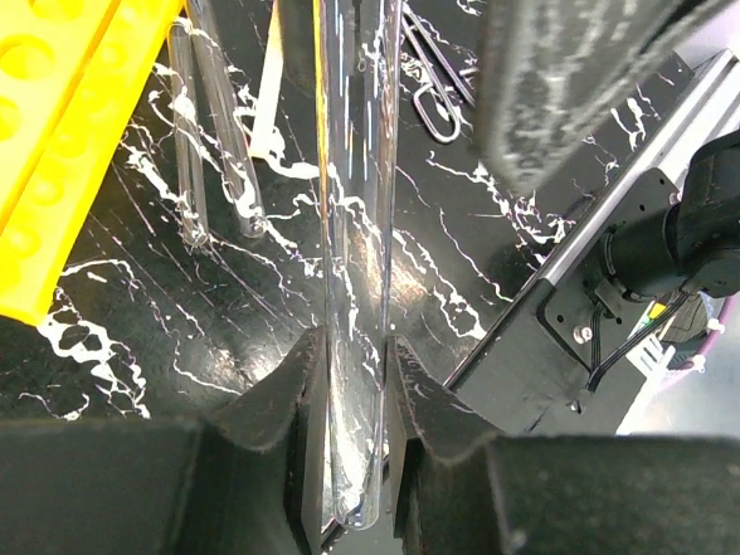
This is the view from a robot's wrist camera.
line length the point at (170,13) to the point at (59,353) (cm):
22.8
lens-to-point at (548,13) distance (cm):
5.7
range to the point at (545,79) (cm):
6.2
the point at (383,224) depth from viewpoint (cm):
13.0
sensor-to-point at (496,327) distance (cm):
36.2
